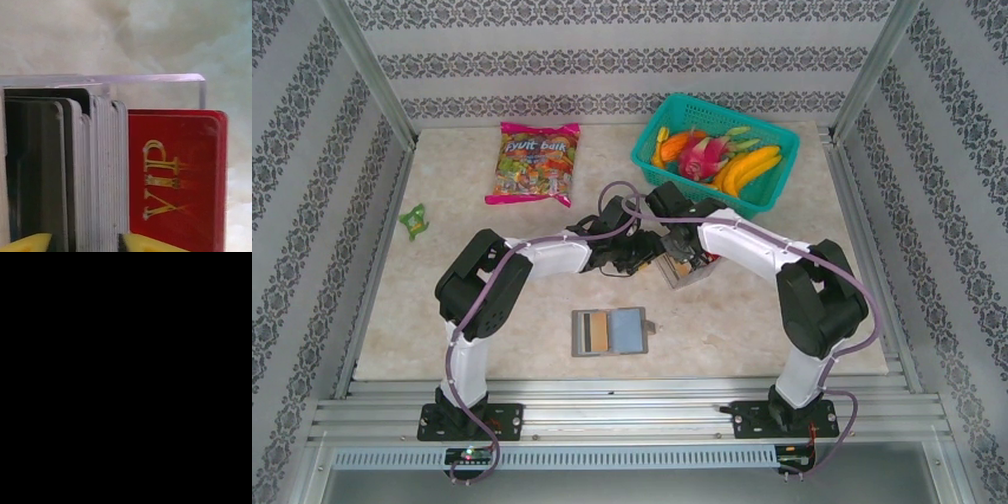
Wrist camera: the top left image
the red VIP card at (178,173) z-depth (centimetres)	11.5
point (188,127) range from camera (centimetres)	11.3
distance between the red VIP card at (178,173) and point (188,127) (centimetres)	1.6
